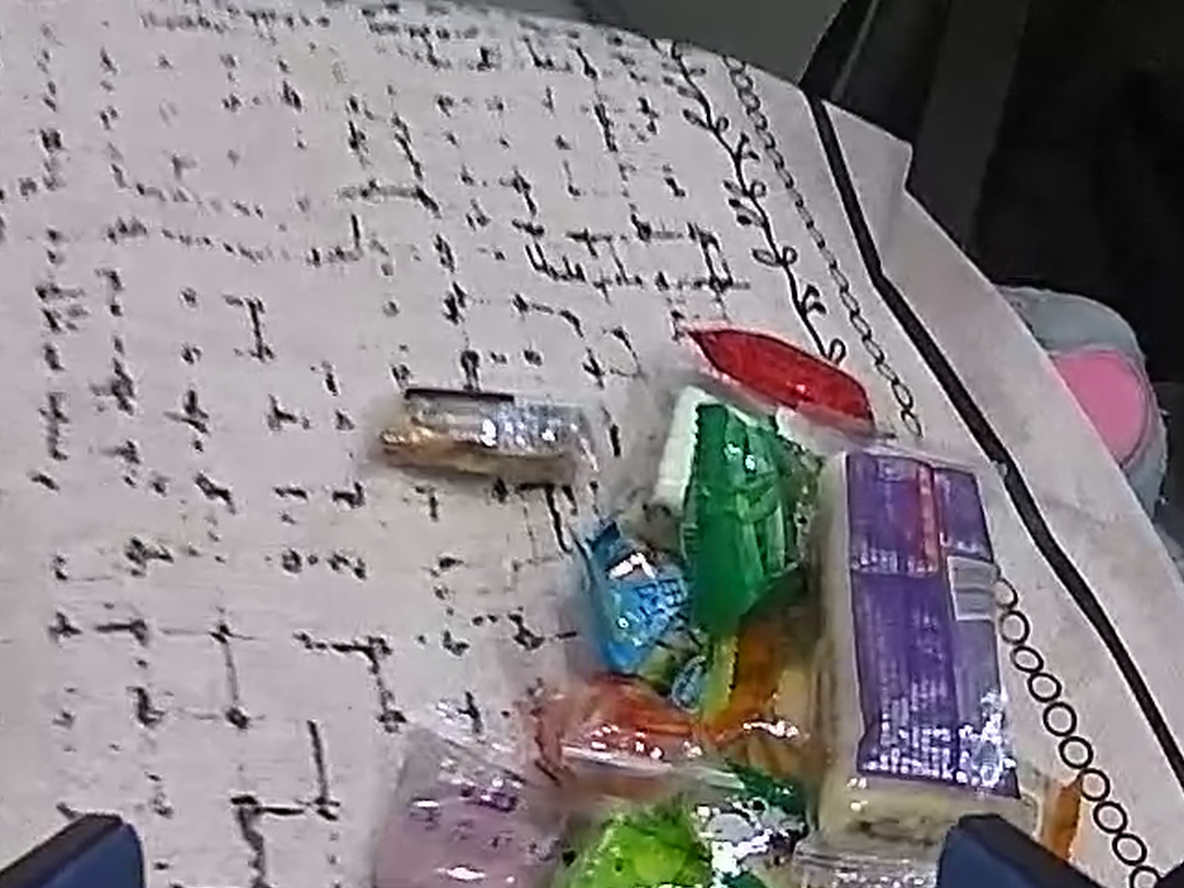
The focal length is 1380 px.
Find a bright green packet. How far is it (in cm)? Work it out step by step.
Position in the image: (748, 509)
Opposite edges: (737, 628), (755, 416)
Span in the image = sqrt((755 - 737)^2 + (628 - 416)^2) = 213 px
Real span ≈ 5.3 cm
Depth = focal length * real span / span in the image = 1380 * 5.3 / 213 = 34.3 cm
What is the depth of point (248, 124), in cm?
43.1
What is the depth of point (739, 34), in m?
1.35
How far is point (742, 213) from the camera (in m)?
0.48
